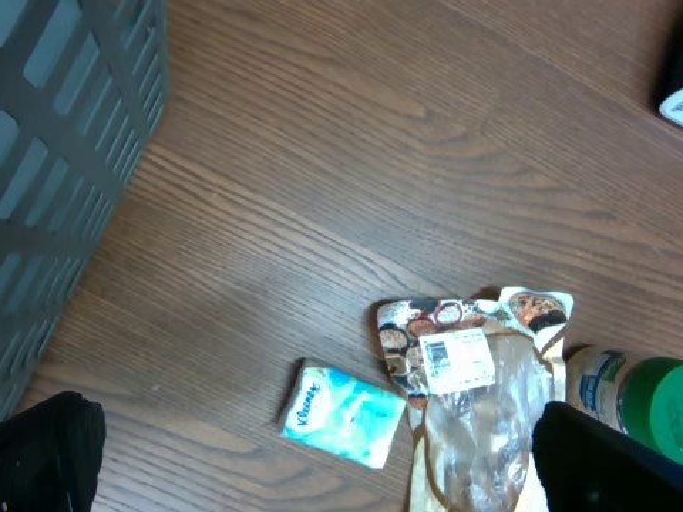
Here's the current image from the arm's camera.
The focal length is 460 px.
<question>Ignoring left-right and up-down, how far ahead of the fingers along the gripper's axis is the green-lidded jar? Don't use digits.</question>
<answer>fifteen centimetres</answer>
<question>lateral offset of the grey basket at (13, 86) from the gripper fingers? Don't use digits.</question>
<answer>eight centimetres left</answer>
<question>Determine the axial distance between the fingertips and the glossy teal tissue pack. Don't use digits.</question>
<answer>sixteen centimetres</answer>
